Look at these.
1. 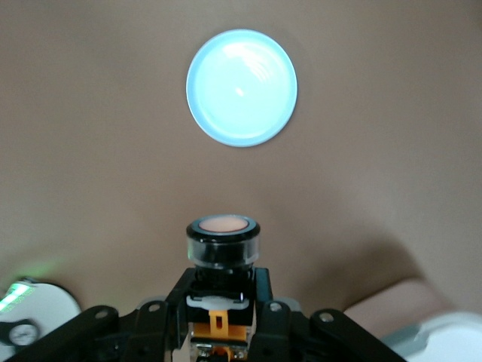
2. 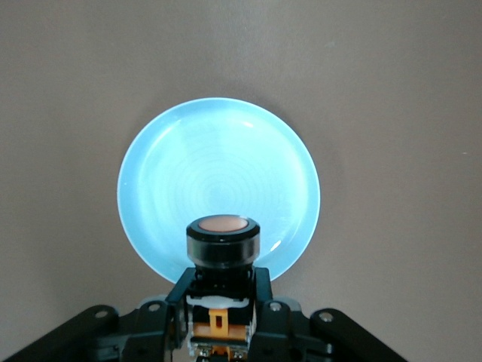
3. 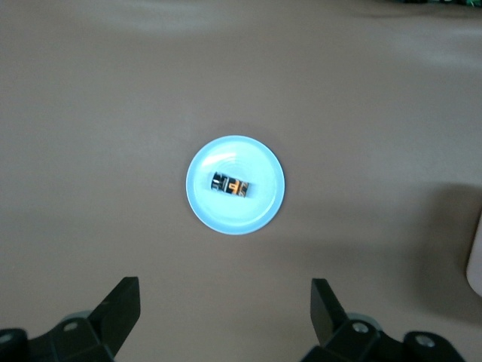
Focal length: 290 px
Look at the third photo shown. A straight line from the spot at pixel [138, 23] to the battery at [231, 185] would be 37 cm long.
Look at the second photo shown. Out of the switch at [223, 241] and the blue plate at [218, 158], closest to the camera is the switch.
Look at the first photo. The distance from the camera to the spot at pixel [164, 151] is 54 cm.
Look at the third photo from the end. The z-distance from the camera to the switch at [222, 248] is 13 cm.
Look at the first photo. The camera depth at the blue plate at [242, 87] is 50 cm.
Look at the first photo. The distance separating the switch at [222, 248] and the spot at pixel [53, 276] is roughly 67 cm.
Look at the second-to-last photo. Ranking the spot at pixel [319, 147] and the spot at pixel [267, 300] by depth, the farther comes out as the spot at pixel [319, 147].
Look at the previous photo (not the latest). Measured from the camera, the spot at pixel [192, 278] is 15 cm away.
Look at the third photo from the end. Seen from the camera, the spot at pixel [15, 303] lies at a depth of 59 cm.
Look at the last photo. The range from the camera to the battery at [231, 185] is 54 cm.
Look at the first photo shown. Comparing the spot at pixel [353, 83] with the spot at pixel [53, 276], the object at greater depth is the spot at pixel [53, 276].
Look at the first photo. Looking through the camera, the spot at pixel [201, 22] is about 49 cm away.
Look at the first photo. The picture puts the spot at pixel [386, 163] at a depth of 51 cm.
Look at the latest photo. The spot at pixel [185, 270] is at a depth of 58 cm.
